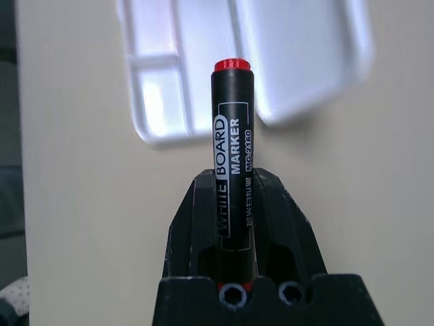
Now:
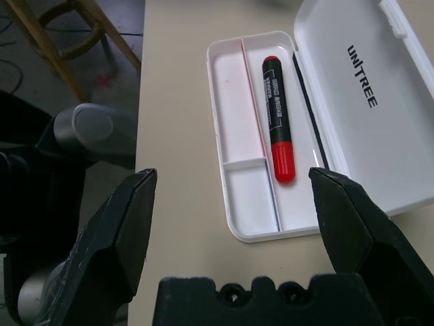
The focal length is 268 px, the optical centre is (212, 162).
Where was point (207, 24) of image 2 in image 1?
out of view
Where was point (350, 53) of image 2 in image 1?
out of view
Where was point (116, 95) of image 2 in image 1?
out of view
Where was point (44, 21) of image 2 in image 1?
out of view
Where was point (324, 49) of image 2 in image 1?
out of view
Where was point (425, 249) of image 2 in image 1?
[323, 167]
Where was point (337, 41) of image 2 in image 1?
out of view
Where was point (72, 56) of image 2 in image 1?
out of view
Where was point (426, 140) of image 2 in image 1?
[341, 63]
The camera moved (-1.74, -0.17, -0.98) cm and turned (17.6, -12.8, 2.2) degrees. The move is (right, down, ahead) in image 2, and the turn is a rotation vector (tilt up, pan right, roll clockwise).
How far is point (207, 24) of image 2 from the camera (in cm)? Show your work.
In image 1: out of view, so can't triangulate
Estimated depth ≈ 30.2 cm
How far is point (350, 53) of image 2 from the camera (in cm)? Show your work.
In image 1: out of view, so can't triangulate
Estimated depth ≈ 19.8 cm
